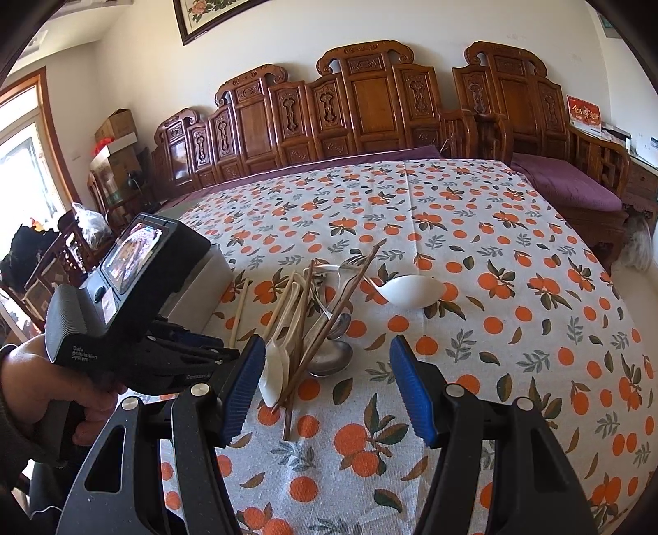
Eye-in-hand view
1. Does pixel <412, 403> sit beyond the 4 cm mark from the camera?
A. No
B. Yes
B
2. Does pixel <335, 80> sit beyond the 60 cm mark from the camera?
A. Yes
B. No
A
3. Does pixel <185, 138> sit beyond the 58 cm mark from the camera?
A. No
B. Yes
B
4. Does pixel <384, 135> sit beyond the 70 cm mark from the camera?
A. No
B. Yes
B
5. Does pixel <300, 68> sit beyond the 51 cm mark from the camera?
A. Yes
B. No
A
